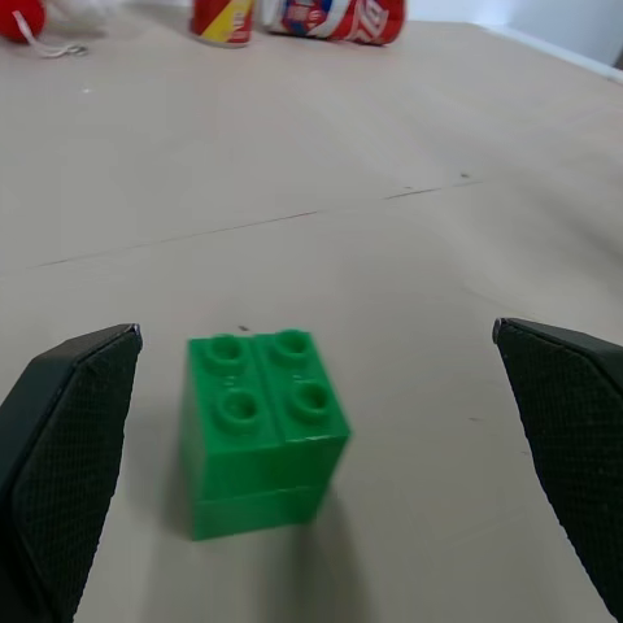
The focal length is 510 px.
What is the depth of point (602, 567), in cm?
6.9
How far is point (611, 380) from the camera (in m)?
0.069
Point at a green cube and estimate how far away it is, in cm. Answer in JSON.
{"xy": [264, 427], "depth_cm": 11.5}
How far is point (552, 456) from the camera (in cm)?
8.1
